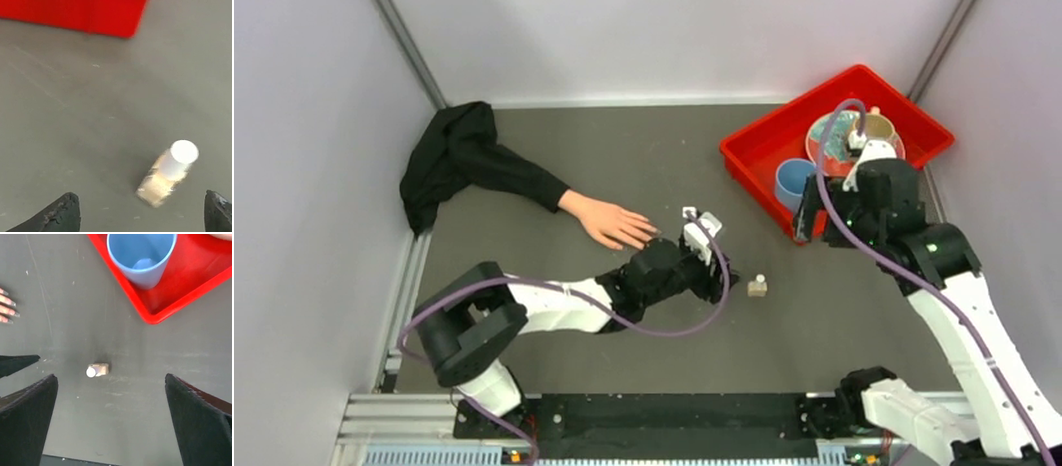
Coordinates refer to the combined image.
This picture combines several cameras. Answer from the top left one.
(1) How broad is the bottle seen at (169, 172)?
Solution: 0.020 m.
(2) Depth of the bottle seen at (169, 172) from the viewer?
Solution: 0.222 m.
